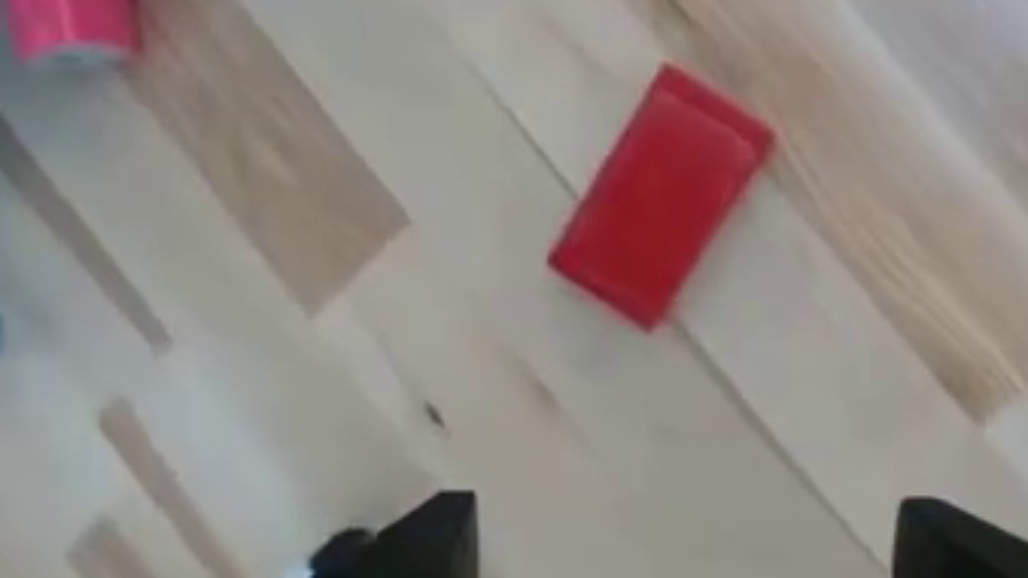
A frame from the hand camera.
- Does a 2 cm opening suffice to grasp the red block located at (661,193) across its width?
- nope
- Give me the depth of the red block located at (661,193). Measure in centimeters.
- 26.0 cm
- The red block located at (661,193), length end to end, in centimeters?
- 6.1 cm
